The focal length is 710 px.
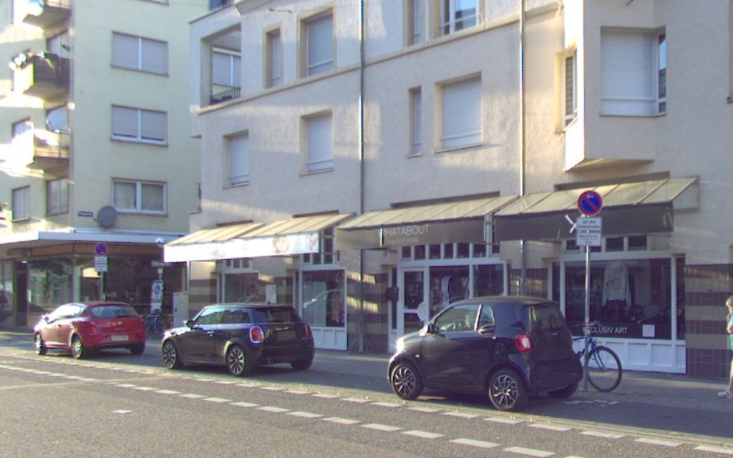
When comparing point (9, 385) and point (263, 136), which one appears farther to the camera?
point (263, 136)

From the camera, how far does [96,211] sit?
3232cm

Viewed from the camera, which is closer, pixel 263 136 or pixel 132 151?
pixel 263 136

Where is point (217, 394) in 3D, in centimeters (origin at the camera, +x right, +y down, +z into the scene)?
(-233, 257, 1175)

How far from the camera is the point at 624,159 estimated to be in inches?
514

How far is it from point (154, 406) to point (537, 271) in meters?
7.99

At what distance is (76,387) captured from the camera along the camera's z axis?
13104mm

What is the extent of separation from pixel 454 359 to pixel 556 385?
1499 mm

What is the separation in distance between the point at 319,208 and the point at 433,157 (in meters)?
4.26

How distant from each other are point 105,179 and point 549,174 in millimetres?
23136

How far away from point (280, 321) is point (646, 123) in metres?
8.29

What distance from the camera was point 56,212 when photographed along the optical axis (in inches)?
1320

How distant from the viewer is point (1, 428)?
869cm

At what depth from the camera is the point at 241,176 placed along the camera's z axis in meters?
23.6

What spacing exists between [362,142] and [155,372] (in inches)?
289

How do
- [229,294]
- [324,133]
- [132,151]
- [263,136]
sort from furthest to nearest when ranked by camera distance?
[132,151]
[229,294]
[263,136]
[324,133]

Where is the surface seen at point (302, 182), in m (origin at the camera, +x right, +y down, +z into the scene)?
(-1.72, -1.27, 20.89)

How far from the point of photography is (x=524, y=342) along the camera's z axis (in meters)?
9.51

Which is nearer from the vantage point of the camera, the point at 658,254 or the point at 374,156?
the point at 658,254

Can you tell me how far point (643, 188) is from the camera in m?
13.1

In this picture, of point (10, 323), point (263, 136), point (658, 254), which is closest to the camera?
point (658, 254)

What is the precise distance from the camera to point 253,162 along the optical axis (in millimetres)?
22631

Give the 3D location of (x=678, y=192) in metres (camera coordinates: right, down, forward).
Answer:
(5.79, -0.69, 12.61)
